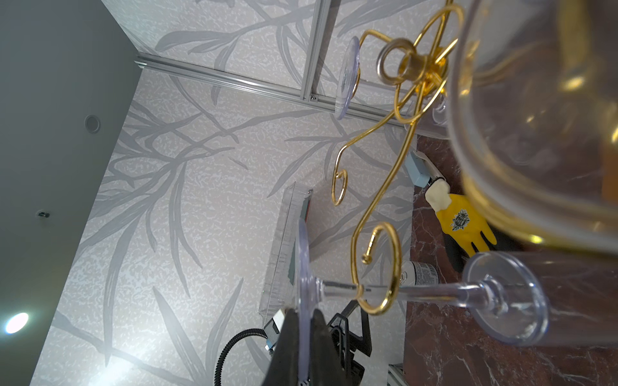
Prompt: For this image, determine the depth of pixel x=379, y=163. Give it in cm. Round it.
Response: 75 centimetres.

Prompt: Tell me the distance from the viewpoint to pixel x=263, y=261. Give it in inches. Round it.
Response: 26 inches.

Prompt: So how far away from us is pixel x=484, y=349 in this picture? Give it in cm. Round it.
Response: 38 centimetres.

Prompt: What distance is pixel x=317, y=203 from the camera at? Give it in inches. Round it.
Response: 28 inches.

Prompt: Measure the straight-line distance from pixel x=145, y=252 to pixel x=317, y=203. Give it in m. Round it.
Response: 0.52 metres.

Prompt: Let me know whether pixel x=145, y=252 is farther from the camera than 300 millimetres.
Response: Yes.

